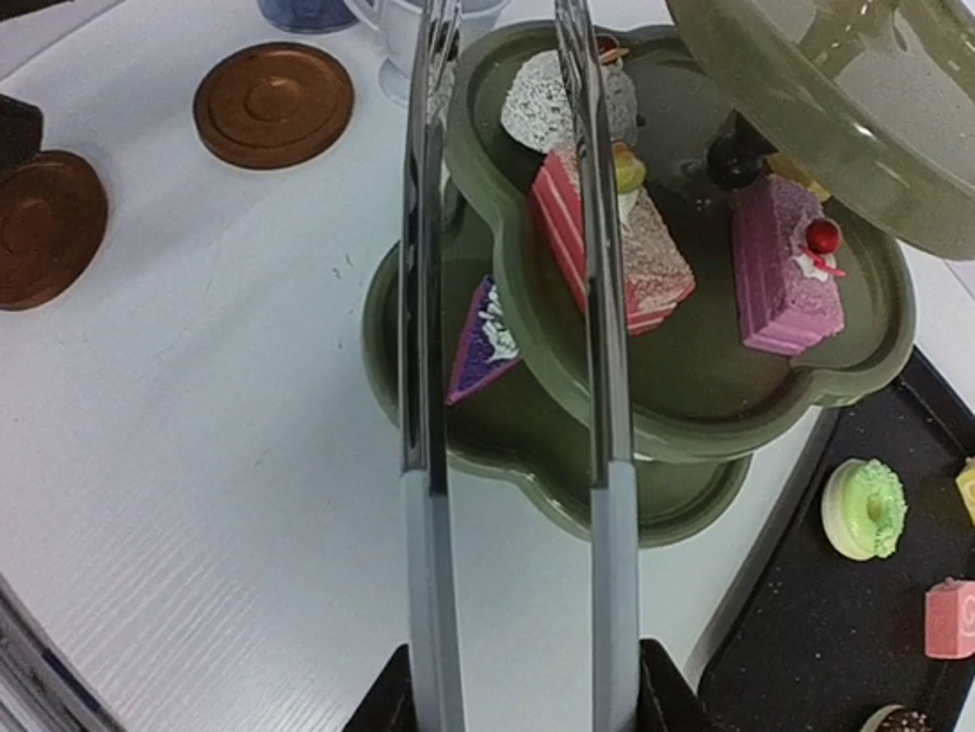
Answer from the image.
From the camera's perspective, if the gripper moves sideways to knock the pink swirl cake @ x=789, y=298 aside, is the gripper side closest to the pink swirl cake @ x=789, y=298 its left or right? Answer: Right.
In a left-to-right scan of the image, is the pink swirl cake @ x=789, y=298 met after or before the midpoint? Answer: After.
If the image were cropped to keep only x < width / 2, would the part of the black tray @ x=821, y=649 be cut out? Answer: Yes.
